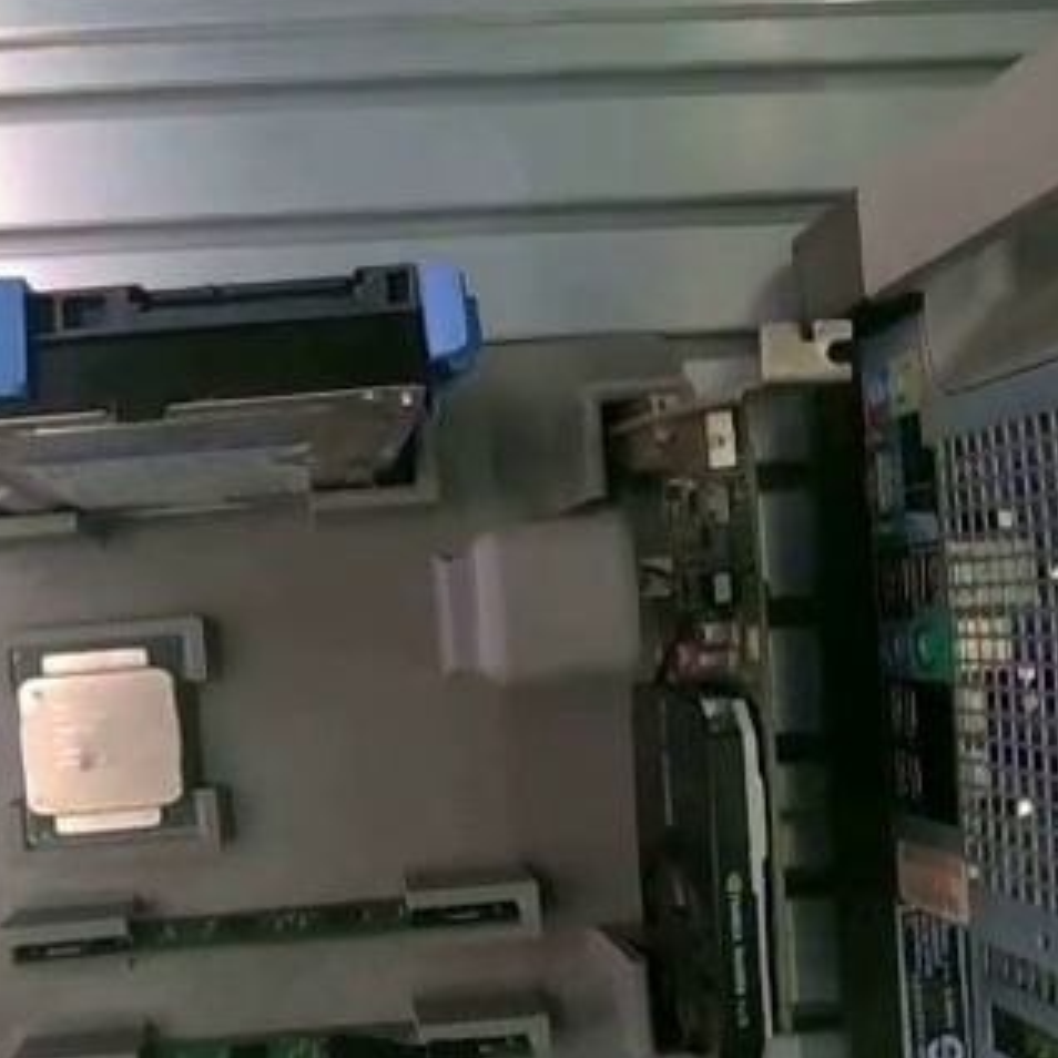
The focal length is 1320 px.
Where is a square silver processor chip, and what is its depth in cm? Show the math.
Position in the image: (98, 710)
Endpoints: (95, 650), (107, 829)
Size in pixels = sqrt((107 - 95)^2 + (829 - 650)^2) = 179 px
Physical size ≈ 4.9 cm
Depth = focal length * physical size / size in pixels = 1320 * 4.9 / 179 = 36.1 cm
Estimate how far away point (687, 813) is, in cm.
31.4
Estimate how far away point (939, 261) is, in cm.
29.8
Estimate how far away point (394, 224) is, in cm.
38.7
